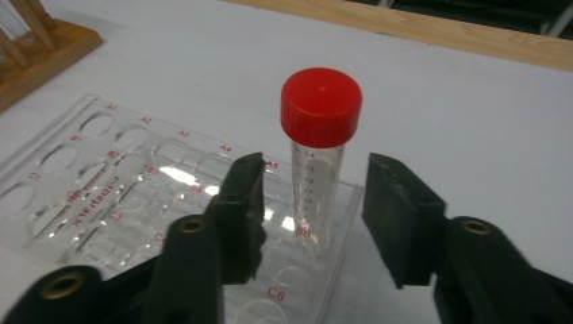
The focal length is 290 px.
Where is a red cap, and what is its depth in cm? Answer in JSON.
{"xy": [320, 100], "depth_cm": 7.3}
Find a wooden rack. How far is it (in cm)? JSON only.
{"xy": [37, 58], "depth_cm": 27.9}
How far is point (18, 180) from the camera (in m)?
0.131
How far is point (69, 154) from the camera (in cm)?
13.9
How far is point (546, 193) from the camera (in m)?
0.195
